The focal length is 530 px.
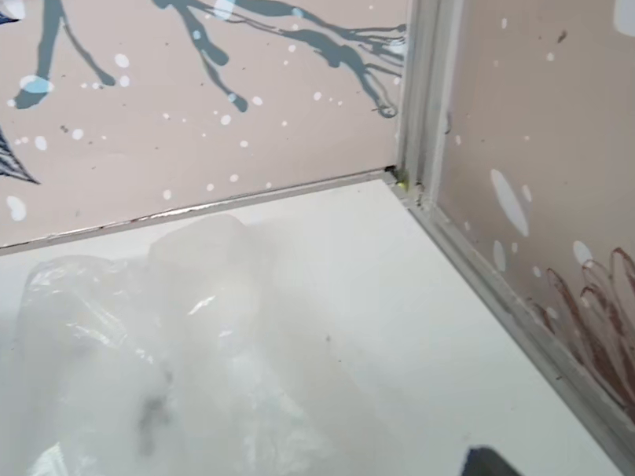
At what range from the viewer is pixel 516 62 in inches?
18.19

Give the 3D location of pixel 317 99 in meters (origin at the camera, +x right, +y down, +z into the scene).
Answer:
(-0.003, -0.146, 0.585)

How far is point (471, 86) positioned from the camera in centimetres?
53.3

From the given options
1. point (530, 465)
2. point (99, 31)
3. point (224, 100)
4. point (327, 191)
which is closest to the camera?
point (530, 465)

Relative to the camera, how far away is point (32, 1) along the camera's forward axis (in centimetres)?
43.1

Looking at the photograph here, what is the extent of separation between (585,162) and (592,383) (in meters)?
0.17

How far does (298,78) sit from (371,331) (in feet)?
0.86

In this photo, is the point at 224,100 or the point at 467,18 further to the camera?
the point at 224,100

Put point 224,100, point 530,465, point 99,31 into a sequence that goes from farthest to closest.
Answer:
point 224,100 > point 99,31 > point 530,465

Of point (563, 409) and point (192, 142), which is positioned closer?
point (563, 409)

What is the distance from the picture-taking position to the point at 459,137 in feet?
1.91

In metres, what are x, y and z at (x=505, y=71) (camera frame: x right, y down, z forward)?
(0.157, -0.137, 0.479)

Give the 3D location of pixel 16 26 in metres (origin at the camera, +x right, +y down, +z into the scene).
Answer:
(-0.280, -0.184, 0.437)

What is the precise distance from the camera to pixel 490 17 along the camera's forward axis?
0.48 m

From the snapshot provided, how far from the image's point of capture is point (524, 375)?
432 millimetres

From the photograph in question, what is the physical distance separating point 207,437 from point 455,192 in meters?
0.39

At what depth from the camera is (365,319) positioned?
0.46 m

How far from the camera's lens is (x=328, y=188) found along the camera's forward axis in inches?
24.72

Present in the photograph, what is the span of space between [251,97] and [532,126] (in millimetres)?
267

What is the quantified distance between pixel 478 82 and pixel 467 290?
0.601 feet

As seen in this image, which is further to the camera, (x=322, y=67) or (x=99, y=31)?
(x=322, y=67)

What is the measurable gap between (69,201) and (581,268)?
485 millimetres

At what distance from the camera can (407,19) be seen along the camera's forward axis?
563mm
